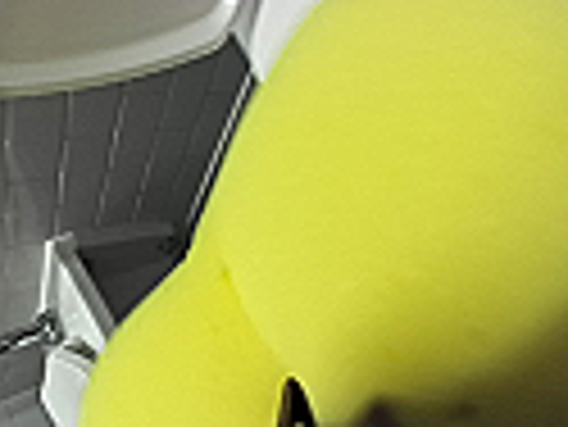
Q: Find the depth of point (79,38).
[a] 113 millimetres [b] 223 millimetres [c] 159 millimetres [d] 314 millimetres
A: [b]
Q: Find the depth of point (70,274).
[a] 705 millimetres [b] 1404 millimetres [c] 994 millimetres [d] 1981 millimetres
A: [a]
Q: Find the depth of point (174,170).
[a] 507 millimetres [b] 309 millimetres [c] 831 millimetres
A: [c]
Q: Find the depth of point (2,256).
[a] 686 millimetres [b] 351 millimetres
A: [a]
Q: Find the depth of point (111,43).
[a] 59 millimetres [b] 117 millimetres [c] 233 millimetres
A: [c]
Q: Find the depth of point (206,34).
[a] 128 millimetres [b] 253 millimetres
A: [b]
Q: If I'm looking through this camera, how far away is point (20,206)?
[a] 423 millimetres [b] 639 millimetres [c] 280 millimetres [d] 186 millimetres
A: [b]
